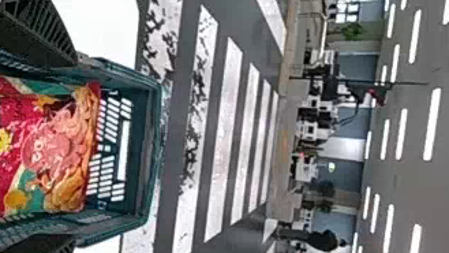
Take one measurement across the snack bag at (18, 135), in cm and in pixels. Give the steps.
Actual size ≈ 13.7 cm
Endpoints: (17, 213), (19, 80)
Size in pixels = √((19 - 17)² + (213 - 80)²) = 133 px
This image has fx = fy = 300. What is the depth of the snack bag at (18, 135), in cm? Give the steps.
Distance = focal length × actual size / size in pixels = 300 × 13.7 / 133 = 30.9 cm
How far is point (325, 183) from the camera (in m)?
13.792
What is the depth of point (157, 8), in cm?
195.2
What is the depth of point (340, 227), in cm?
1344.1
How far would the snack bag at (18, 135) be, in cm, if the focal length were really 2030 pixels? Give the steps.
Distance = focal length × actual size / size in pixels = 2030 × 13.7 / 133 = 209.1 cm
